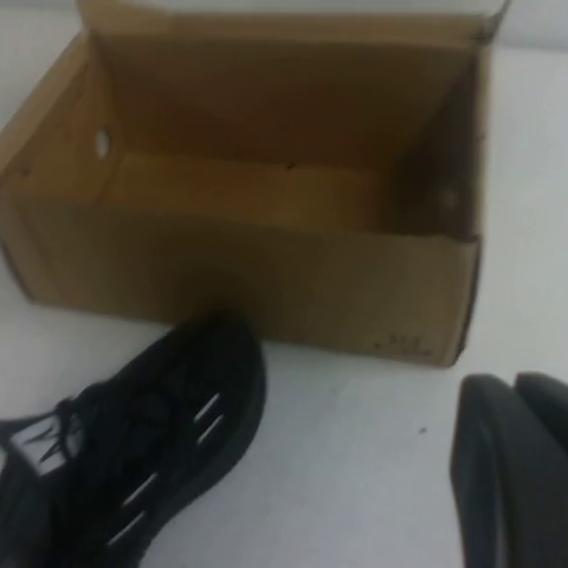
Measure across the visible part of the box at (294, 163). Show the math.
Actual size ~ 33.2 cm
Edge pixels: (2, 131), (482, 184)
Size in pixels = sqrt((482 - 2)**2 + (184 - 131)**2) = 483 px
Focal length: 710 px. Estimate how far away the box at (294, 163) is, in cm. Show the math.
Distance = focal length * actual size / size in pixels = 710 * 33.2 / 483 = 48.8 cm
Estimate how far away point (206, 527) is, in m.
0.420
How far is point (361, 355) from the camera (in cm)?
49.2
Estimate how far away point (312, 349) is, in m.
0.500
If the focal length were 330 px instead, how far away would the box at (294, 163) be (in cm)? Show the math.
Distance = focal length * actual size / size in pixels = 330 * 33.2 / 483 = 22.7 cm
